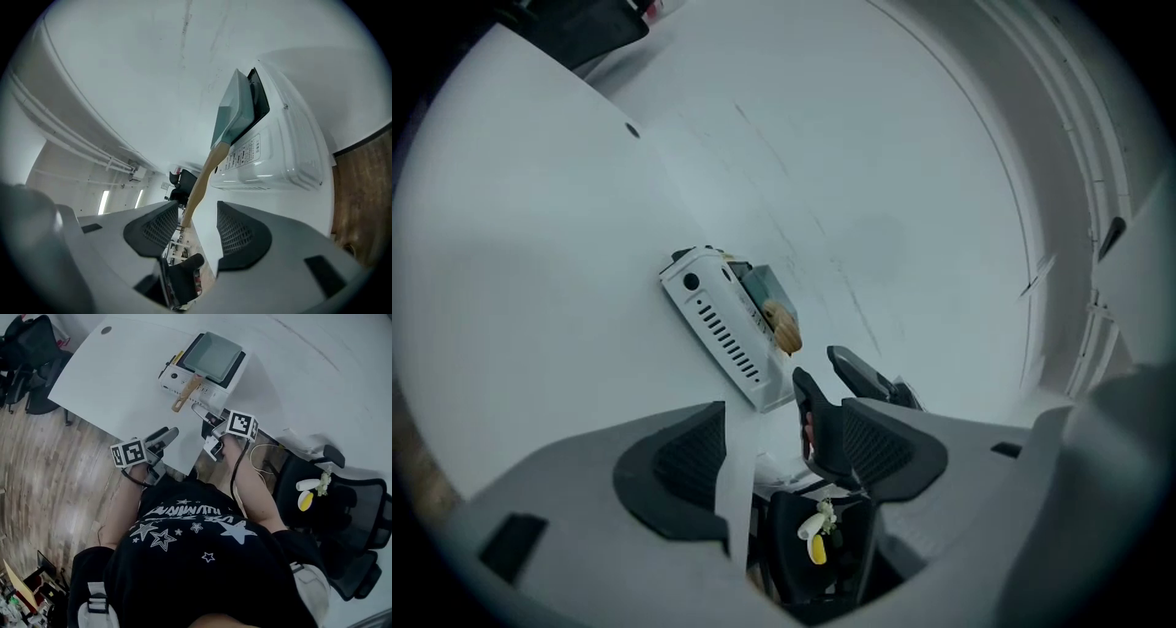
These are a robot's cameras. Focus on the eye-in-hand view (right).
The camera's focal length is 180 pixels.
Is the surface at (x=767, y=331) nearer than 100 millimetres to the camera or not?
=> No.
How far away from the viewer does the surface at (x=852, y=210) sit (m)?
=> About 0.517 metres.
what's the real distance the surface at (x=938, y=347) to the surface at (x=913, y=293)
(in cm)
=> About 28.9 centimetres.
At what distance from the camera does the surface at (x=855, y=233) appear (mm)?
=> About 538 millimetres.
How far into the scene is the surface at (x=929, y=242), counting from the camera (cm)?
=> About 54.8 centimetres.
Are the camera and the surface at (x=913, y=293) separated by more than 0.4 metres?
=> Yes.
